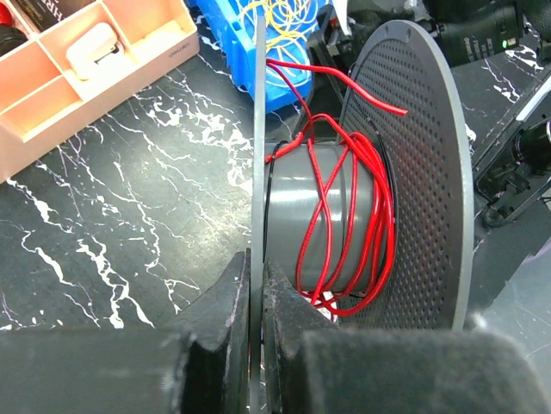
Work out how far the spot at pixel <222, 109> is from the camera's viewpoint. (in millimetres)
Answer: 482 millimeters
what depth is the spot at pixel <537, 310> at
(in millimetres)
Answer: 466 millimeters
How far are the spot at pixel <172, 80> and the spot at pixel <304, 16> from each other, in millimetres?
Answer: 194 millimeters
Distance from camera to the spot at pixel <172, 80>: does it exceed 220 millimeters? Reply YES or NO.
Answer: YES
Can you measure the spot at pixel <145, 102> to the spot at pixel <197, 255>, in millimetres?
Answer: 210 millimeters
